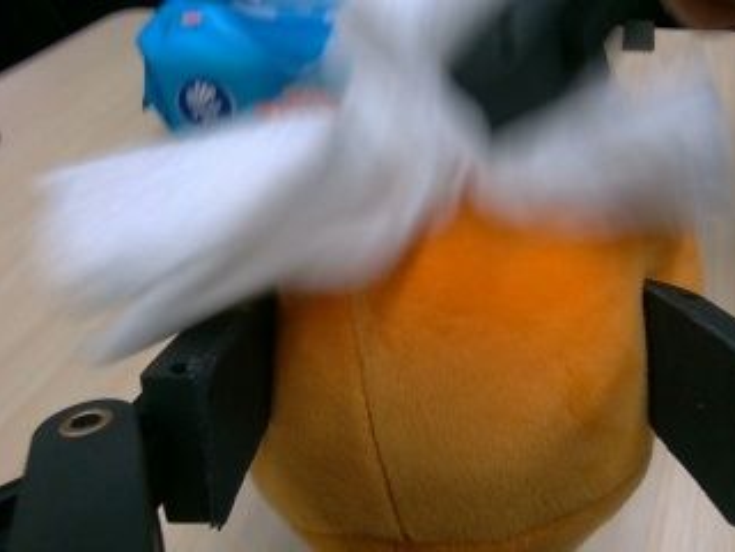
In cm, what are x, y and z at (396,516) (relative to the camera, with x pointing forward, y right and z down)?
(7.5, 0.4, 3.6)

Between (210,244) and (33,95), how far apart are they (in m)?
0.459

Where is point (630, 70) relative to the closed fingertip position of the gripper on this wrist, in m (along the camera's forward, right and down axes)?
(0.200, 0.153, -0.143)

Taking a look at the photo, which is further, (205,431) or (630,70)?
(630,70)

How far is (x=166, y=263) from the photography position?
0.228 ft

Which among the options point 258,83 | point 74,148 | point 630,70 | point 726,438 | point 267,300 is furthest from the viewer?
point 74,148

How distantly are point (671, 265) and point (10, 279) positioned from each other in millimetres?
300

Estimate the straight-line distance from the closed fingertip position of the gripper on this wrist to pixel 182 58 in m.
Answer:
0.245

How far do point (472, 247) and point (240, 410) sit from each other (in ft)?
0.144

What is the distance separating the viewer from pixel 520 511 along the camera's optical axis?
73 mm

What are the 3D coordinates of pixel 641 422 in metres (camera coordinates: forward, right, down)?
(0.079, 0.045, 0.024)

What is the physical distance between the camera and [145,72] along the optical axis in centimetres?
29.6

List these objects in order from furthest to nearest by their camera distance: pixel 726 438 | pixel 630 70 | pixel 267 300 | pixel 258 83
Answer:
pixel 630 70 → pixel 258 83 → pixel 267 300 → pixel 726 438

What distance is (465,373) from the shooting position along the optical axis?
0.079 meters

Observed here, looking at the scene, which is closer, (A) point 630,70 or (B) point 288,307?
(B) point 288,307

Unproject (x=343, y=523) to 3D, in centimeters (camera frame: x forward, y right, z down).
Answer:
(8.5, -0.4, 4.2)

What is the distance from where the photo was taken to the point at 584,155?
3.21 inches

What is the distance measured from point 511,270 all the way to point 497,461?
0.031 m

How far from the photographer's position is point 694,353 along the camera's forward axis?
2.68 inches

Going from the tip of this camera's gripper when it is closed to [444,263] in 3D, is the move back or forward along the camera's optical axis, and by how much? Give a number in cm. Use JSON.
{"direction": "back", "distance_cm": 3.2}

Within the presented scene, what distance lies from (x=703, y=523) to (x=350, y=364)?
5.27 inches

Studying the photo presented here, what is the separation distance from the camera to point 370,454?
74mm

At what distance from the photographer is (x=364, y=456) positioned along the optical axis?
7.5 cm

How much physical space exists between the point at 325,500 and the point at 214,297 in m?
0.039

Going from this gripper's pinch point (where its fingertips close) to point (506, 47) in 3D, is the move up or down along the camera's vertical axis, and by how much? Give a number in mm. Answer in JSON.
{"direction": "up", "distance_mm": 44}

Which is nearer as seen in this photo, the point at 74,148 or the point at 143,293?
the point at 143,293

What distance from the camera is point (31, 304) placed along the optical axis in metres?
0.253
